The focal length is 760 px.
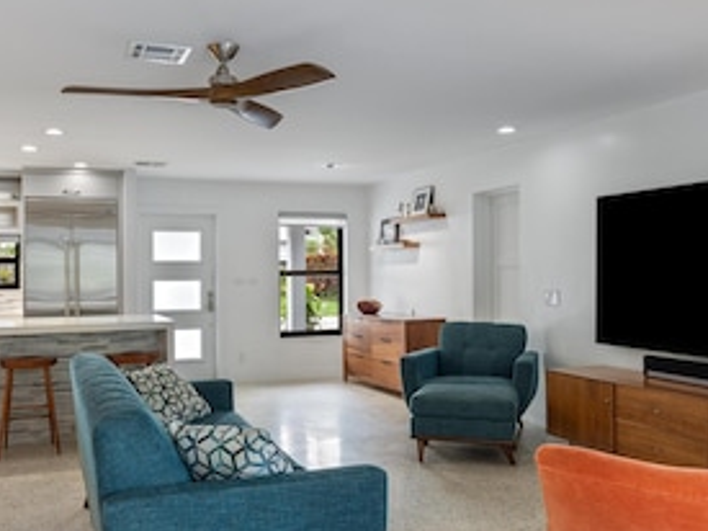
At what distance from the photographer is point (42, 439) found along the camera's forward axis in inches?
225

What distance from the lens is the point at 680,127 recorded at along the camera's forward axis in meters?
4.81

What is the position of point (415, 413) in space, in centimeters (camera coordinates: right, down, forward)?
(42, 101, 518)

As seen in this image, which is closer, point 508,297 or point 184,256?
point 508,297

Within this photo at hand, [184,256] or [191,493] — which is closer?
[191,493]

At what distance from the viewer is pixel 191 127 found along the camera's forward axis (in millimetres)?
5604

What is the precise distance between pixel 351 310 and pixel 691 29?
6.33m

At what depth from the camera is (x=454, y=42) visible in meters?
3.63

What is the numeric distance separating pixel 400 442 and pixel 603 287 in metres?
1.86

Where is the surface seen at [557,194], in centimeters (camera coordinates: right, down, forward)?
(157, -55, 593)

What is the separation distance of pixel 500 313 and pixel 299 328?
2918 mm

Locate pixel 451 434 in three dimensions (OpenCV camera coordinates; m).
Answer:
(0.65, 1.13, 5.11)

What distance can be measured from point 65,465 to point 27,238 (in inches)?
135

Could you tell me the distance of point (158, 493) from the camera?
2.36m

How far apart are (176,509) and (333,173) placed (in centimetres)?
629

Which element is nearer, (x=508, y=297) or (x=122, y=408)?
(x=122, y=408)

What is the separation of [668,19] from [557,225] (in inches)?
107

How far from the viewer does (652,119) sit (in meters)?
5.03

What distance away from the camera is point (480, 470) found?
4.94 metres

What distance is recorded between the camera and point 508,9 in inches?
125

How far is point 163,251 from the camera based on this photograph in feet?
28.4

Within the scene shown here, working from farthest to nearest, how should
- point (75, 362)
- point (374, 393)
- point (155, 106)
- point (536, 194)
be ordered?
point (374, 393)
point (536, 194)
point (155, 106)
point (75, 362)

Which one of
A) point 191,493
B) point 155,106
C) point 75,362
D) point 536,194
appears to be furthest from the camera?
point 536,194
